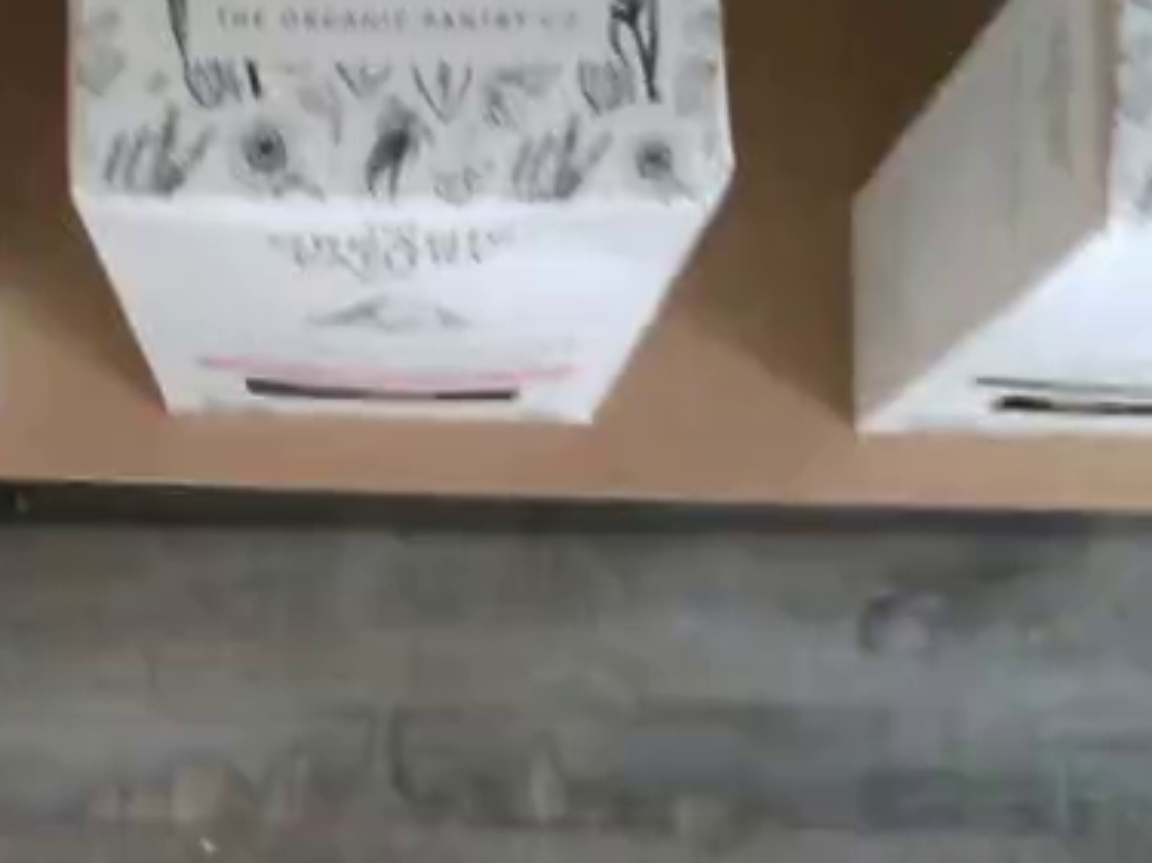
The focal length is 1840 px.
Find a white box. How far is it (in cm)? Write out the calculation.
Pixel: (397, 170)
Opposite edges: (75, 176), (729, 176)
Size in pixels = 729 - 75 = 654 px
Real size ≈ 12.0 cm
Distance = focal length · real size / size in pixels = 1840 · 12.0 / 654 = 33.8 cm
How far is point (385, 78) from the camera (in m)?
0.339
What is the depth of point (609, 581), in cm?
58.8
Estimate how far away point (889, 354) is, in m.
0.481
